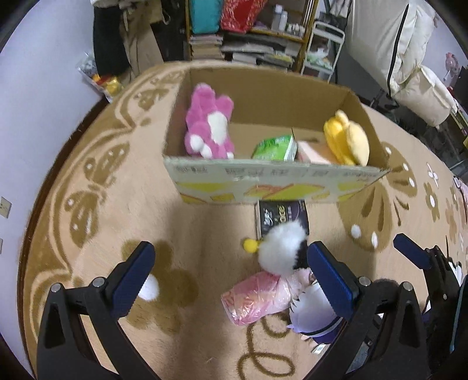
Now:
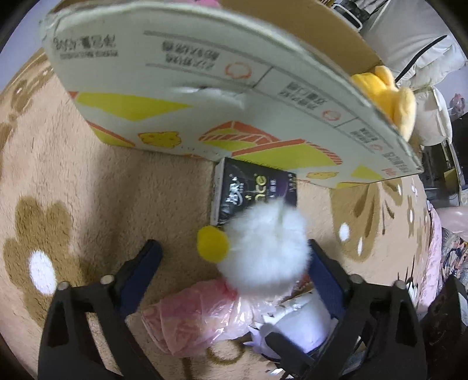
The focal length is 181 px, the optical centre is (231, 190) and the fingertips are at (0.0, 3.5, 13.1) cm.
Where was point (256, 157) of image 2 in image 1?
[276, 196]
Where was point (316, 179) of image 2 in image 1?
[320, 199]
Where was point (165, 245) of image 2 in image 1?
[232, 254]
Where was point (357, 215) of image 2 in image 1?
[365, 215]
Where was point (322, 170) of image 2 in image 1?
[319, 193]
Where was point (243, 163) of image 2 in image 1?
[269, 201]
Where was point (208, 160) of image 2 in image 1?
[250, 203]
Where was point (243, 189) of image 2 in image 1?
[272, 215]
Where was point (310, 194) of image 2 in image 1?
[320, 210]
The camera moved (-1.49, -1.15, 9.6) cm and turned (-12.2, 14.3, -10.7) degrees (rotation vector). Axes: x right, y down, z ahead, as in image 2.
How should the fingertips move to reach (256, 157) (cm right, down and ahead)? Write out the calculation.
Same point in image 1: (276, 196)
Lens distortion: small
With the camera's turn undone = (276, 196) rotated by (12.2, -14.3, 10.7) degrees = (232, 162)
Parallax in x = 232 - 256 = -24 px
Pixels from centre = 232 - 231 = 1 px
Depth = (focal length * move right - pixels from centre * move ahead) / parallax = (181 * (-1.49) - 1 * 9.6) / (-24) = (-269.69 - 9.6) / (-24) = -279.29 / (-24) = 11.6 cm
Right of the camera = (x - centre x) * depth / focal length = (256 - 231) * 11.6 / 181 = 1.6 cm
Down from the camera = (y - centre y) * depth / focal length = (157 - 190) * 11.6 / 181 = -2.1 cm
Offset = (right, down, depth) - fingertips = (1.6, -2.1, 11.6) - (0.0, 3.5, 13.1) = (1.6, -5.6, -1.5) cm
Would closing now pinch that exact spot? no
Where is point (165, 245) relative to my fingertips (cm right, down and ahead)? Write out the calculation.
Same point in image 1: (232, 254)
Lens distortion: small
With the camera's turn undone = (232, 254) rotated by (12.2, -14.3, 10.7) degrees = (179, 210)
Parallax in y = 210 - 245 = -35 px
Pixels from centre = 210 - 190 = 20 px
Depth = (focal length * move down - pixels from centre * move ahead) / parallax = (181 * (-1.15) - 20 * 9.6) / (-35) = (-208.15 - 192) / (-35) = -400.15 / (-35) = 11.4 cm
Right of the camera: about -4.5 cm
Down from the camera: about 3.7 cm
Offset = (right, down, depth) - fingertips = (-4.5, 3.7, 11.4) - (0.0, 3.5, 13.1) = (-4.5, 0.2, -1.7) cm
Would closing now pinch that exact spot? maybe
